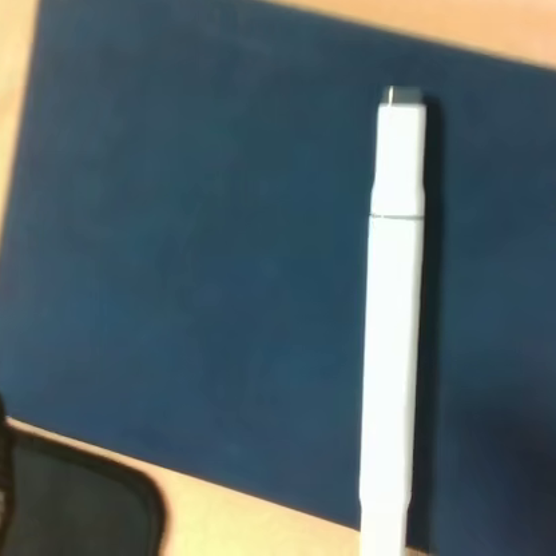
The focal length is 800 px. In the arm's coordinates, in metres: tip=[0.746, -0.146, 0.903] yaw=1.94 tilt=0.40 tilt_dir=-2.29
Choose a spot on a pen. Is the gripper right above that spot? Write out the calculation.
Pen: at (394, 316)
Spot straight below the gripper: (378, 329)
Offset right in the picture ≈ 0.005 m
Offset up in the picture ≈ 0.005 m
Picture right, in the arm's axes = (cos(yaw), sin(yaw)) = (cos(1.94), sin(1.94)) = (-0.361, 0.933)
Picture up, in the arm's axes = (-sin(yaw), cos(yaw)) = (-0.933, -0.361)
Move = offset right × picture right + offset up × picture up = 0.005 × (-0.361, 0.933) + 0.005 × (-0.933, -0.361) = (-0.006, 0.003) m
Target = tip + move = (0.746, -0.146) + (-0.006, 0.003) = (0.740, -0.143) m
Distance to move = √((-0.006)² + 0.003²) = 0.007 m
Lined up (within 0.02 m)? 0.007 < 0.02, so yes
